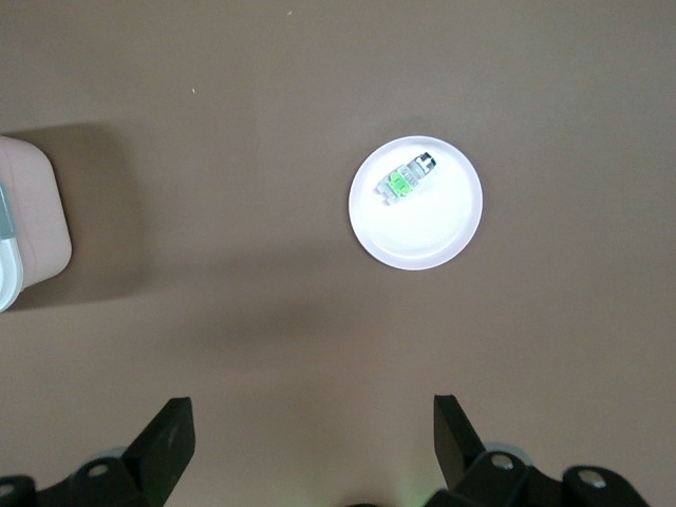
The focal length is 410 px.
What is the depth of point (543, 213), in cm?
57.8
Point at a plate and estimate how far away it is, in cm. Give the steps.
Pixel: (420, 231)
Endpoints: (349, 203), (482, 203)
Apparent size = 482 - 349 = 133 px
Physical size ≈ 18.4 cm
Distance from the camera = focal length * physical size / apparent size = 410 * 18.4 / 133 = 56.7 cm
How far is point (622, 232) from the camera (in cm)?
58.0
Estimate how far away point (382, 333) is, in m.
0.618
